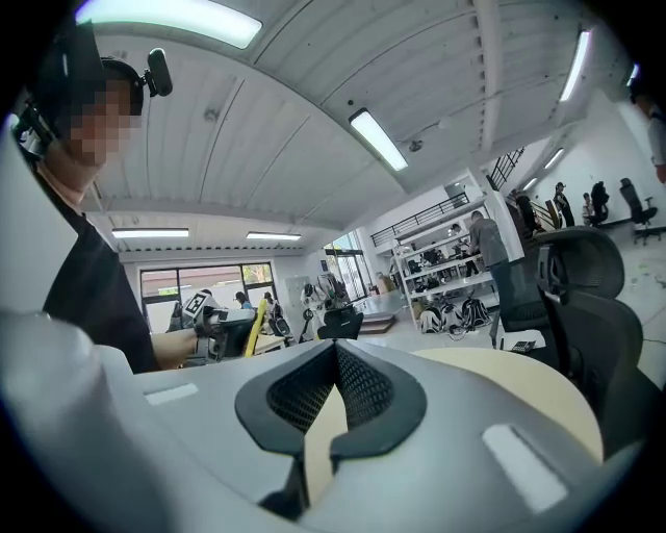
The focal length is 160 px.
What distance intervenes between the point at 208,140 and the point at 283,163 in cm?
94.7

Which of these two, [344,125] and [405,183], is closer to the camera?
[344,125]

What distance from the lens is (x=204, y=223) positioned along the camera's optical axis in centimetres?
235.0

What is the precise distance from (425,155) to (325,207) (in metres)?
2.192

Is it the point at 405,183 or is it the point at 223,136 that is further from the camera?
the point at 405,183

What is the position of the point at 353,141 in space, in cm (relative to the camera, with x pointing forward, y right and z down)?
(151.9, 21.4, -138.6)

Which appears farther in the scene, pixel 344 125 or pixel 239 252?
pixel 239 252

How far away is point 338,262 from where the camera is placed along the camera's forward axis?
201.60 inches

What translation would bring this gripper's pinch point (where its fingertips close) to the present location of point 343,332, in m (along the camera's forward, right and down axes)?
(1.376, 0.101, 0.639)

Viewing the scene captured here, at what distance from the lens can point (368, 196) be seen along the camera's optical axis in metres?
3.257

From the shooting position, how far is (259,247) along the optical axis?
4.317m

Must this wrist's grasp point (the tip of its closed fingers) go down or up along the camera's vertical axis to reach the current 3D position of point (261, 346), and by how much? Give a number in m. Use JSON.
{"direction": "down", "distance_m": 1.008}

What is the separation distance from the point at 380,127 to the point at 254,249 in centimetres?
426.0

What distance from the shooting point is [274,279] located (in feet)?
15.405

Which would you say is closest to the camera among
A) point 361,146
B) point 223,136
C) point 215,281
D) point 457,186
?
point 223,136

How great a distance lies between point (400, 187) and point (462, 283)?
213.8cm

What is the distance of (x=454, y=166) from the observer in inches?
97.00

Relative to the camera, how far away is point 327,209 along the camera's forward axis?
11.077ft

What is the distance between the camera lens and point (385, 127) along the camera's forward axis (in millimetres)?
1577

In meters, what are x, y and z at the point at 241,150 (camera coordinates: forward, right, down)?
(1.390, -1.037, -1.263)

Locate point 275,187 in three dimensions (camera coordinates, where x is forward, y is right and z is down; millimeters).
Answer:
(2215, -916, -1163)

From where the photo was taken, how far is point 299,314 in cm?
431.2

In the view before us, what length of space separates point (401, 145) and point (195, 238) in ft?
13.882

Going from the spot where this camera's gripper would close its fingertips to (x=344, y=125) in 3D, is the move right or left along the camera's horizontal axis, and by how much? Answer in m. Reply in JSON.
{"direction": "right", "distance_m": 0.123}

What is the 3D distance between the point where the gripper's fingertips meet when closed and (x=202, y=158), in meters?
2.233

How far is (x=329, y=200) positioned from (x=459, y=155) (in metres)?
2.845

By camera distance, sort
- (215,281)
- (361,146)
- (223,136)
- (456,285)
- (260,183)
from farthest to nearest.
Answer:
(215,281)
(456,285)
(260,183)
(361,146)
(223,136)
